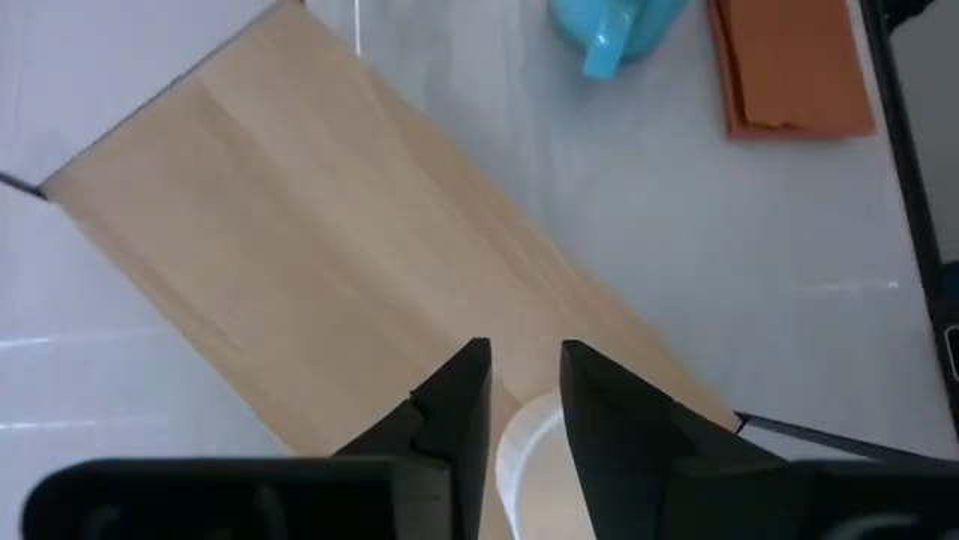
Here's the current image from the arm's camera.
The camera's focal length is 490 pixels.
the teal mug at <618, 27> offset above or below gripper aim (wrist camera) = 10.2 centimetres up
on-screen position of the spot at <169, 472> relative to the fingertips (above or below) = below
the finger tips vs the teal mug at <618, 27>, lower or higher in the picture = lower
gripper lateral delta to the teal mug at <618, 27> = 8.3 centimetres to the right
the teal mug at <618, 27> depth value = 33.8 centimetres
